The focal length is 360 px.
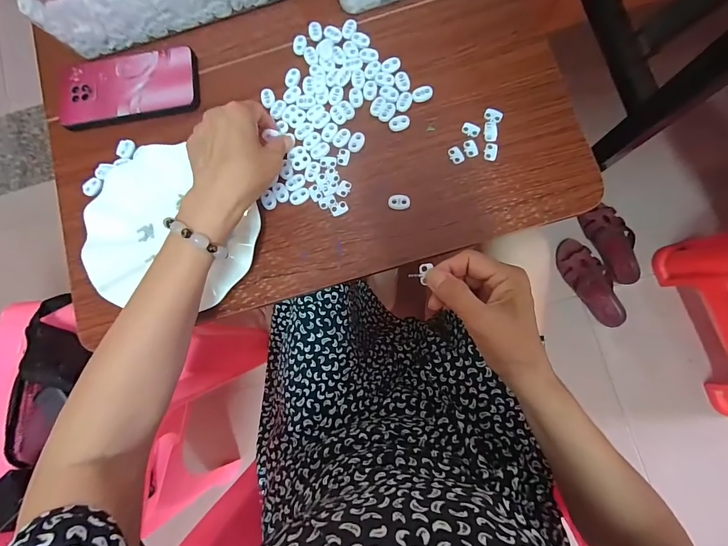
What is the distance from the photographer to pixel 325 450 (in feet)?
1.34

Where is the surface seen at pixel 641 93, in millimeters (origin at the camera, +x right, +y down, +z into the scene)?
(322, -209, 414)

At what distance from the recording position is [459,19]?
1.355ft

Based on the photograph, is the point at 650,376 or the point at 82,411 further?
the point at 650,376

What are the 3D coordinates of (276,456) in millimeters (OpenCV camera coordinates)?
(-116, 245, 474)

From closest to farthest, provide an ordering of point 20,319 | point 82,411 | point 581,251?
point 82,411, point 20,319, point 581,251

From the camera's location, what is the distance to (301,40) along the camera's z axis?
414mm

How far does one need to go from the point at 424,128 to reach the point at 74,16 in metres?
0.40

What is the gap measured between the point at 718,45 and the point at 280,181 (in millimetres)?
428

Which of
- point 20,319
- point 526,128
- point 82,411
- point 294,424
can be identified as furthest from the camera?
point 20,319

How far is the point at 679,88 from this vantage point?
14.23 inches

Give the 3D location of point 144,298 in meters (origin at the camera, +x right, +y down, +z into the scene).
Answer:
(-0.173, 0.020, 0.280)

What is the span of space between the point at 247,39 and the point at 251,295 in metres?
0.32

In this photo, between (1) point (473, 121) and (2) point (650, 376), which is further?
(2) point (650, 376)

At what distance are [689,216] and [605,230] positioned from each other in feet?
0.83

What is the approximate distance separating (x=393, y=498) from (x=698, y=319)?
975 millimetres

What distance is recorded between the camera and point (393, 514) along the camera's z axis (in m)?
0.23

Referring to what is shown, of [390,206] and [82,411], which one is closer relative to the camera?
[82,411]

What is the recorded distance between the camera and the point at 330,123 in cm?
39.8

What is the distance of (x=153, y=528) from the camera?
623mm

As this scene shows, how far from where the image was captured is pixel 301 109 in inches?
15.87

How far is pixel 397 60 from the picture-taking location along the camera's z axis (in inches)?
15.83

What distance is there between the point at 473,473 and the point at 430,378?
140 millimetres
